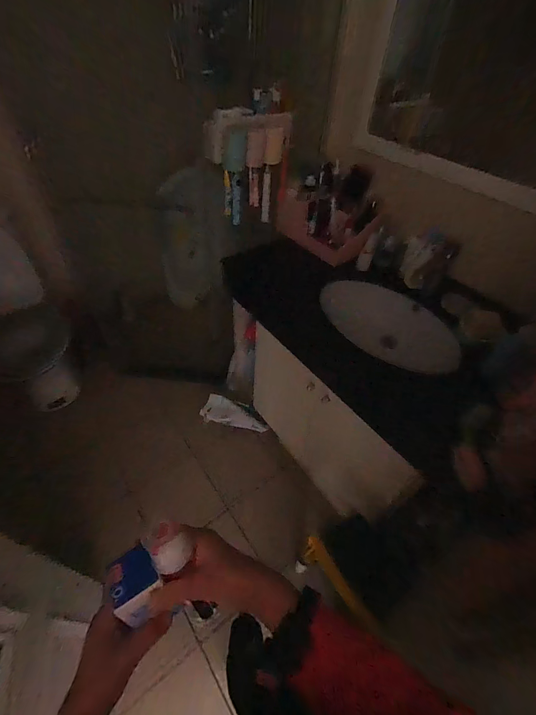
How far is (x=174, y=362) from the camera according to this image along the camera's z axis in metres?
1.493

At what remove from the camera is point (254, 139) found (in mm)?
947

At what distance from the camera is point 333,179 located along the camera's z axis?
3.889 ft

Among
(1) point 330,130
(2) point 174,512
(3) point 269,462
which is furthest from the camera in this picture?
(3) point 269,462

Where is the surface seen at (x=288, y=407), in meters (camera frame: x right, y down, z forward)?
(0.087, 0.211, 1.348)

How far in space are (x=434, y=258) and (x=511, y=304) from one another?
10.96 inches

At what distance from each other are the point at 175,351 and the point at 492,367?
1.215 metres

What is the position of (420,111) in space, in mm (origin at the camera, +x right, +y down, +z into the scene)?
(615, -990, 1294)

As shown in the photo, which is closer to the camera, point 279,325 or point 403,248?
point 403,248

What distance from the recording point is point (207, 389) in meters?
1.501

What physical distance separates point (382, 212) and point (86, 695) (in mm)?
1344

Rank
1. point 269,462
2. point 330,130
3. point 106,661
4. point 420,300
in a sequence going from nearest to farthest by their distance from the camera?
point 106,661 < point 420,300 < point 330,130 < point 269,462

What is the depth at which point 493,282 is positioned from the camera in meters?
0.866

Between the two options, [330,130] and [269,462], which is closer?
[330,130]

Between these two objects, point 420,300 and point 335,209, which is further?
point 335,209

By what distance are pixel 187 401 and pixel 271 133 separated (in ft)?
3.542

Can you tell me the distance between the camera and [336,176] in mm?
1181

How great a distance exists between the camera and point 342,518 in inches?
45.22

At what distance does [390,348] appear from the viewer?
1111 mm

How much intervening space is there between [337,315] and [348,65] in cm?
77.9

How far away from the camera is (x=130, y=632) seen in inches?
13.55

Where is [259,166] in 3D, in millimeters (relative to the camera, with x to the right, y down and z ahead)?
(-28, -601, 1012)

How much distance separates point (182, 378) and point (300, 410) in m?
0.576
